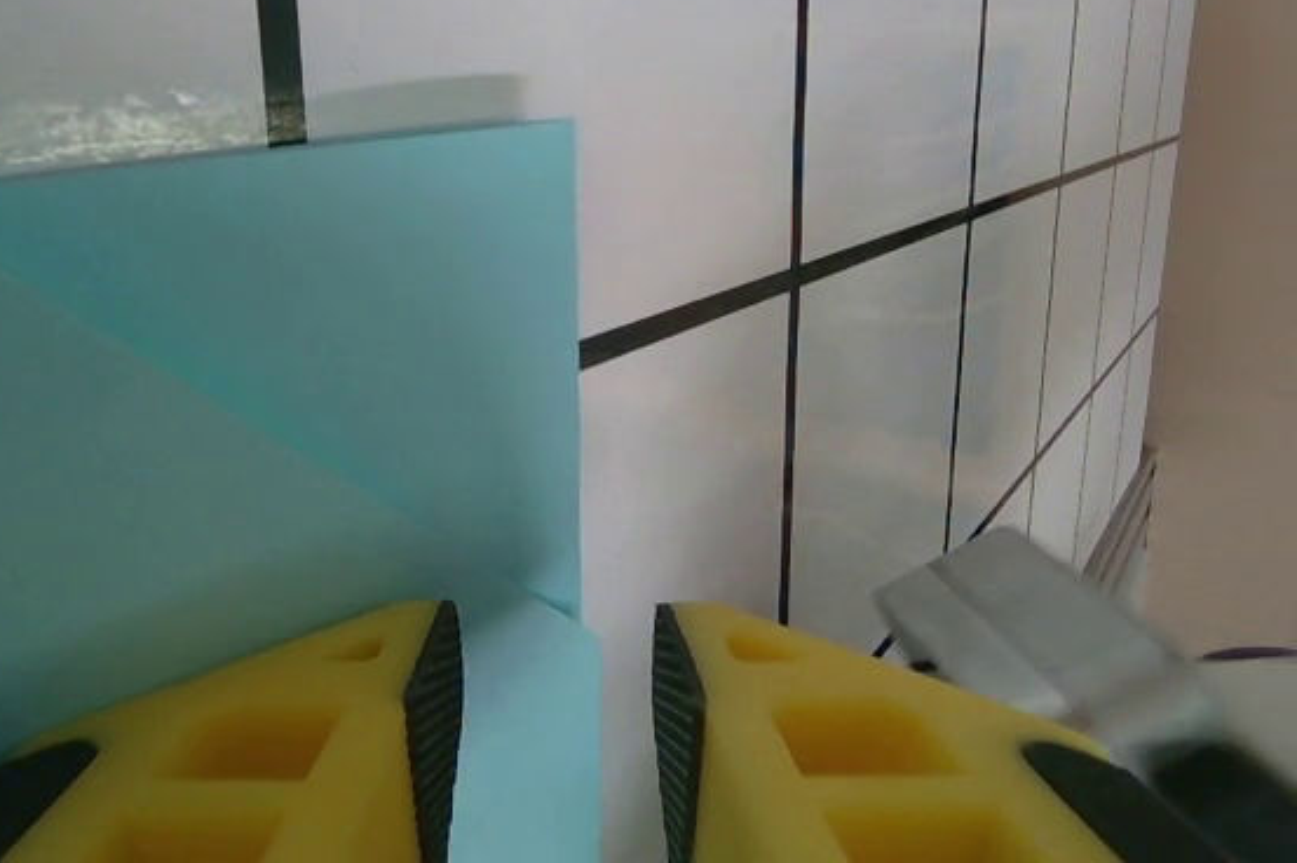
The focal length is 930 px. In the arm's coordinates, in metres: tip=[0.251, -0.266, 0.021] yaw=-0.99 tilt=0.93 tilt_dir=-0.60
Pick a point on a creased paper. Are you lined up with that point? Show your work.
Creased paper: pixel (148, 418)
Where the gripper would land if lowered vertically: (463, 605)
Error right in the picture ~ -0.034 m
Error up in the picture ~ 0.028 m
Picture right, in the arm's axes = (cos(yaw), sin(yaw)) = (cos(-0.99), sin(-0.99)) = (0.549, -0.836)
Picture up, in the arm's axes = (-sin(yaw), cos(yaw)) = (0.836, 0.549)
Move = error right * picture right + error up * picture up = -0.034 * (0.549, -0.836) + 0.028 * (0.836, 0.549) = (0.005, 0.044) m
Goal = tip + move = (0.251, -0.266) + (0.005, 0.044) = (0.256, -0.222) m
Length of the move = sqrt(0.005**2 + 0.044**2) = 0.044 m
Lined up (within 0.02 m)? 0.044 >= 0.02, so no
